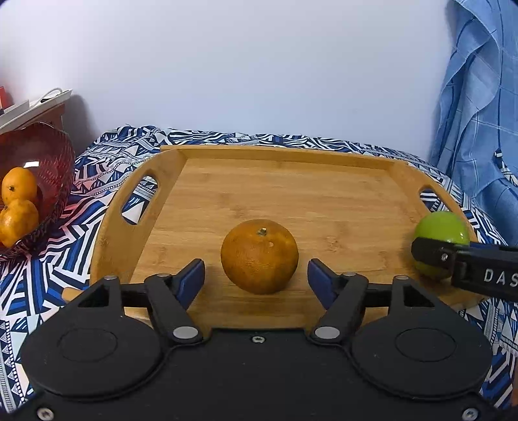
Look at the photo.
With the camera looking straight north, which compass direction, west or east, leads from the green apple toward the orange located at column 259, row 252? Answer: West.
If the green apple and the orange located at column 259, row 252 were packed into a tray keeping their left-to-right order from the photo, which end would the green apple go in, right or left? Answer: Right.
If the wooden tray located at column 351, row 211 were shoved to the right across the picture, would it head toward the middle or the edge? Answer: The edge.
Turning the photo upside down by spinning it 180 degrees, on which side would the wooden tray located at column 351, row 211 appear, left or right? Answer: Left.
